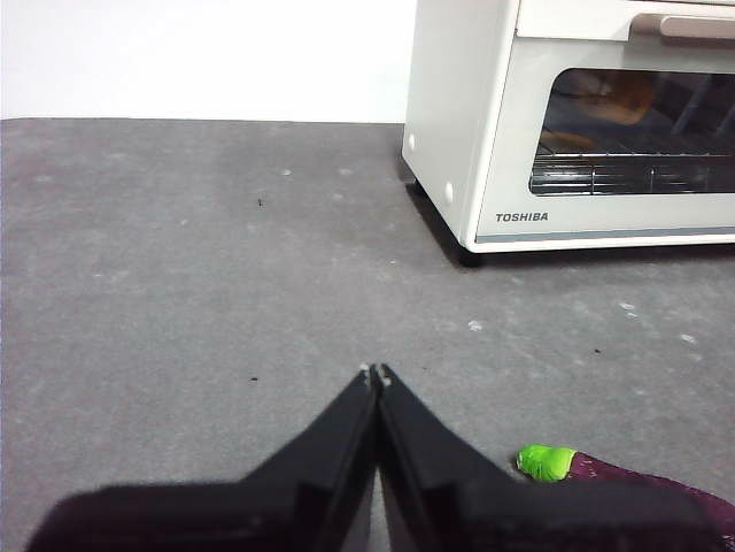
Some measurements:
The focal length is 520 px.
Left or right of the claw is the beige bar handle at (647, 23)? Right.
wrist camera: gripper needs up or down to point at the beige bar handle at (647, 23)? Up.
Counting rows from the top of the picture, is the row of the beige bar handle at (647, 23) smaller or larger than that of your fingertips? Smaller.
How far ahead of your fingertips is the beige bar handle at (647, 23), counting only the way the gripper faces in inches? 9.4 in.
